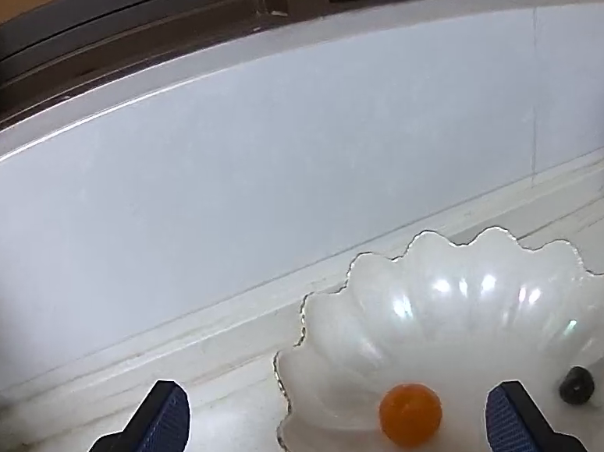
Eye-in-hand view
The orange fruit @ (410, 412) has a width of 4.3 cm.
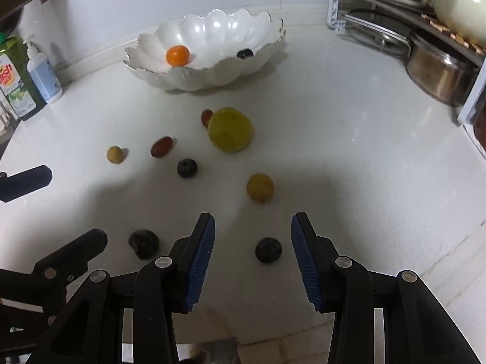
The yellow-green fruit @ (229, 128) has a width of 5.0 cm.
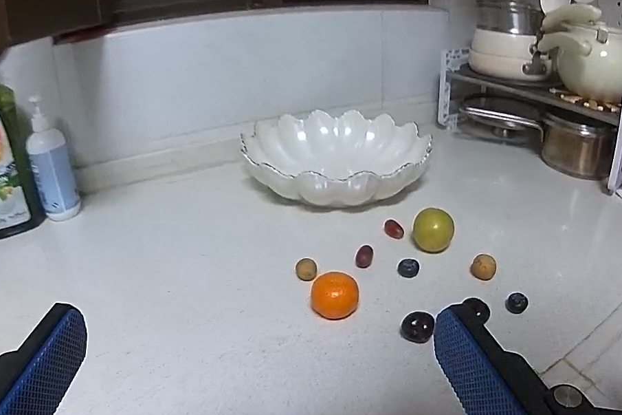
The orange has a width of 4.3 cm.
